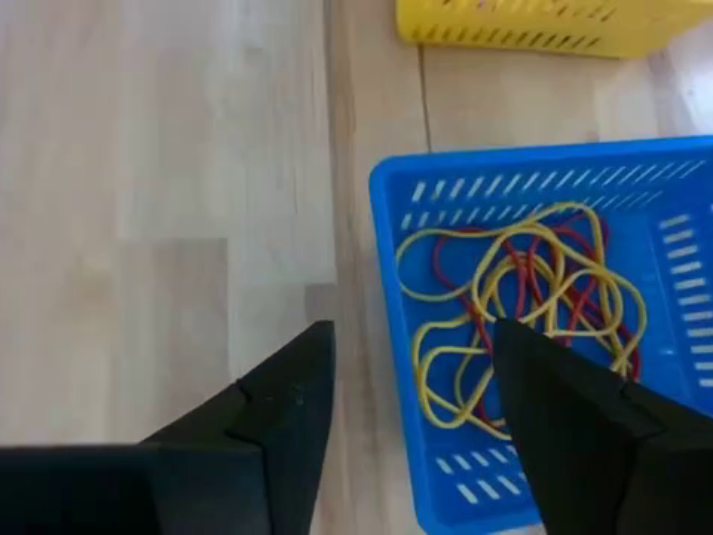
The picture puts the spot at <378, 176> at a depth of 15.2 cm.
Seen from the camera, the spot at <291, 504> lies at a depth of 7.0 cm.
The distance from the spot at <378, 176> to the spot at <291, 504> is 10.4 cm.
